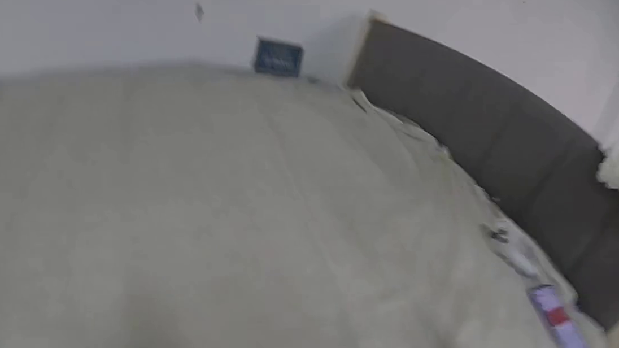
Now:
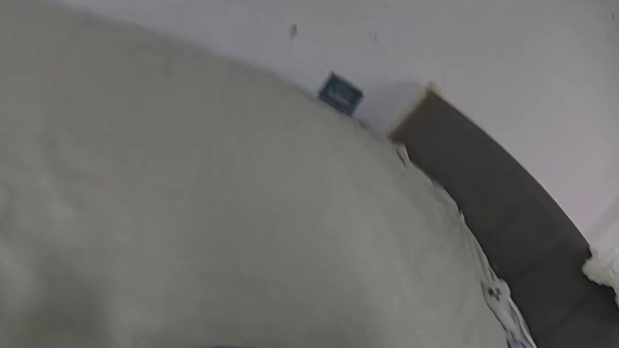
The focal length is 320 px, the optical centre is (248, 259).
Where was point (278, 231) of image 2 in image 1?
[143, 274]
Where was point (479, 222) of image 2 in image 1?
[466, 150]
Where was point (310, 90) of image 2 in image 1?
[242, 65]
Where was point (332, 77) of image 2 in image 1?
[262, 43]
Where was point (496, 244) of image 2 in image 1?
[491, 171]
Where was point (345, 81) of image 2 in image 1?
[278, 41]
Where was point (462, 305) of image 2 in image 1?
[450, 269]
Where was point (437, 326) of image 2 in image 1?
[404, 317]
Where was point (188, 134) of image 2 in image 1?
[54, 191]
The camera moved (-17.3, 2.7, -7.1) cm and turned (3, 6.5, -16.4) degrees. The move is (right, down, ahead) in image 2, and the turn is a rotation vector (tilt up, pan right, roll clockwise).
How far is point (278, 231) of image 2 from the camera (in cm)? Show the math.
Match in image 1: (143, 274)
Lens distortion: small
With the camera's turn undone = (143, 274) rotated by (-3, -6.5, 16.4) degrees = (99, 255)
Shift in x = 99 - 278 = -179 px
Pixels from centre = 99 - 248 = -149 px
Depth = (focal length · move right - pixels from centre · move ahead) / shift = (320 · (-17.3) - (-149) · (-7.1)) / (-179) = (-5536 - 1057.9) / (-179) = -6593.9 / (-179) = 36.8 cm
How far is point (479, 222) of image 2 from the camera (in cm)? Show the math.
Match in image 1: (466, 150)
Lens distortion: too large to triangulate
Estimated depth ≈ 78.6 cm
